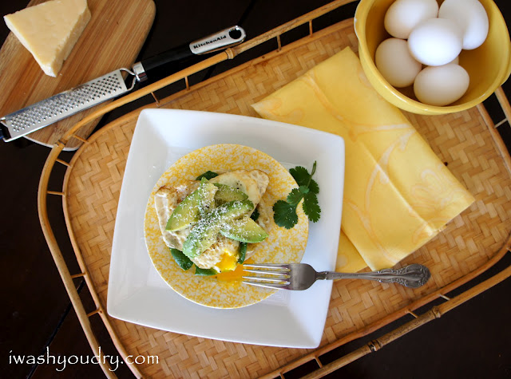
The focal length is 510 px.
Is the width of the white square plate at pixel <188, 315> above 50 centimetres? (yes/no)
no

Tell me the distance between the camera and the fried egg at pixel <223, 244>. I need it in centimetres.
50.1 centimetres

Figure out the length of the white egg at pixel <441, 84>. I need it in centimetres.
5.6 centimetres

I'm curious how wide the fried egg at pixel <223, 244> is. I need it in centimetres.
9.6 centimetres

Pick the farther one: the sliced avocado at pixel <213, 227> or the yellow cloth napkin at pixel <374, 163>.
the yellow cloth napkin

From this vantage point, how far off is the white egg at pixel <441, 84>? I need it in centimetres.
50.6 centimetres

